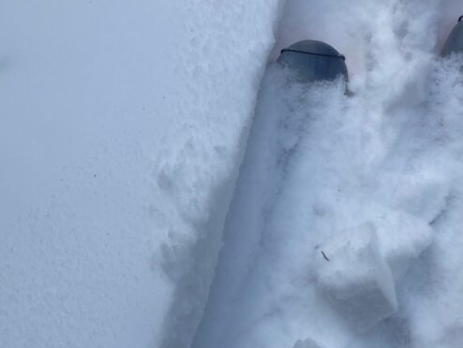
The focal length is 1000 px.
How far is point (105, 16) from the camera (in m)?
1.393
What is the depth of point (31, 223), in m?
1.319
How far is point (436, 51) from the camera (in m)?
1.434
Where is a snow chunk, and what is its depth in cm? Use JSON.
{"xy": [372, 265], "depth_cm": 128.7}
